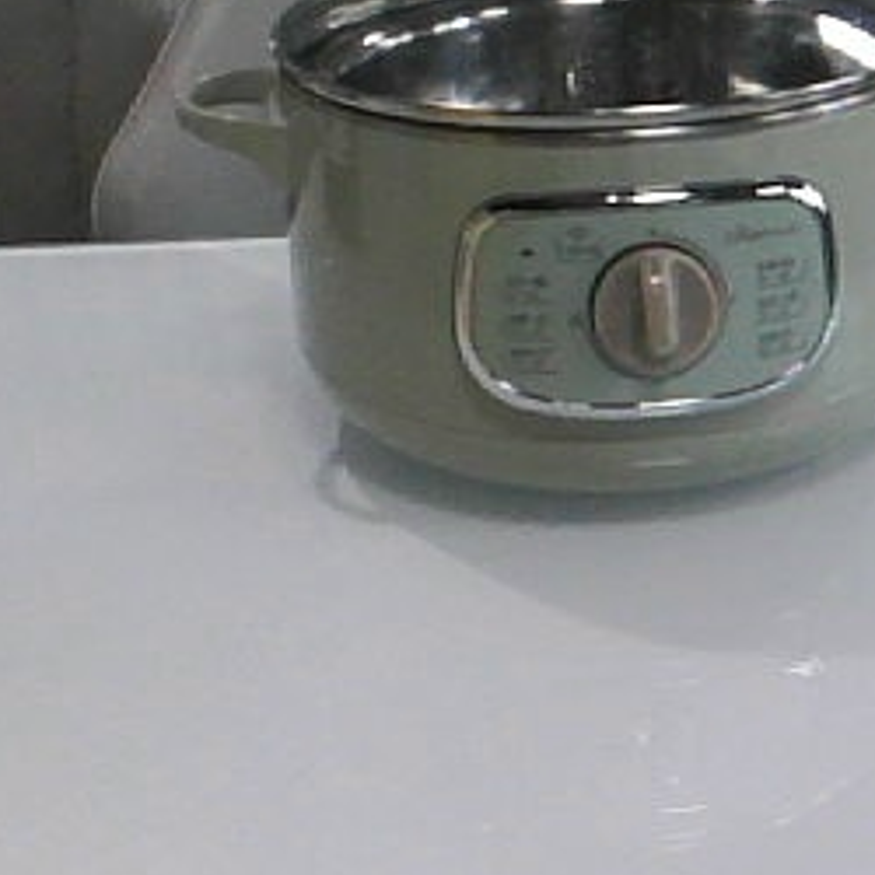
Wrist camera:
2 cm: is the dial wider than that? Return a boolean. True
